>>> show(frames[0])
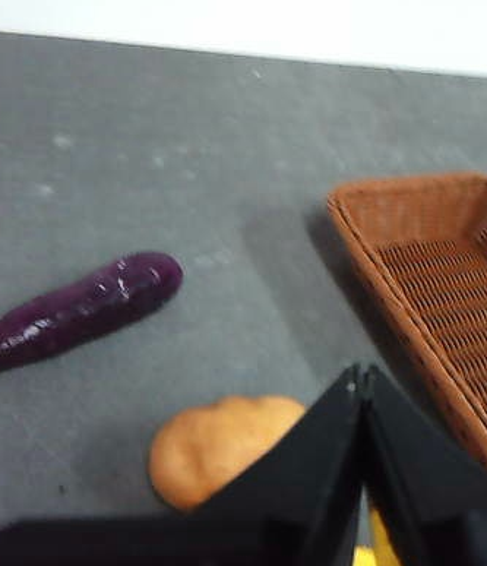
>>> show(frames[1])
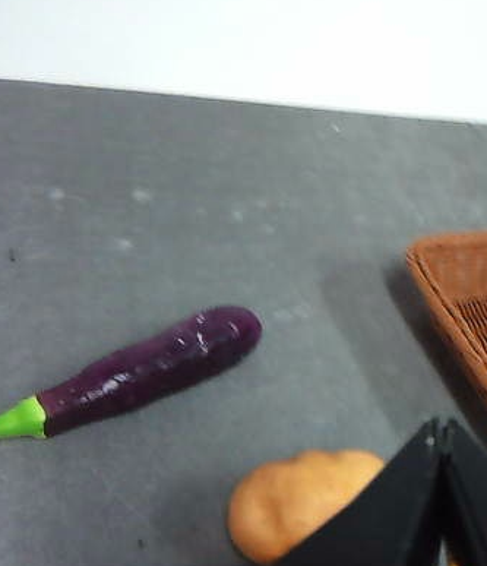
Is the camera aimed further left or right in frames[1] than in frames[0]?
left
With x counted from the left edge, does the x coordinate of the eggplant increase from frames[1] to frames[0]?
no
